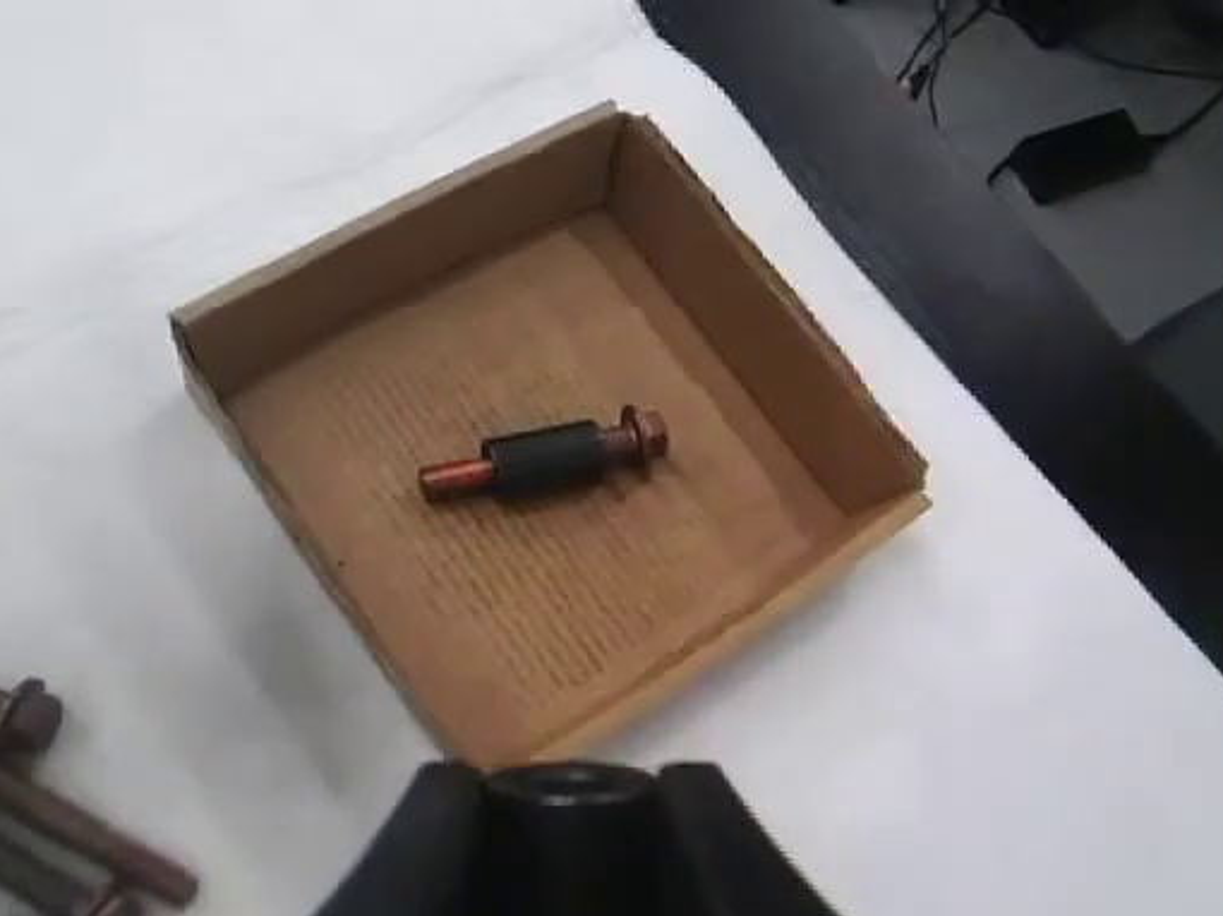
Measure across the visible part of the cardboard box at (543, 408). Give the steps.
Actual span ≈ 15.4 cm
Opposite edges: (398, 201), (719, 658)
Span in pixels = √((719 - 398)² + (658 - 201)²) = 558 px
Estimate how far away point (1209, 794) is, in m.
0.36
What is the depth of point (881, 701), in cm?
35.4
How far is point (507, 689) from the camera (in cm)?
32.9
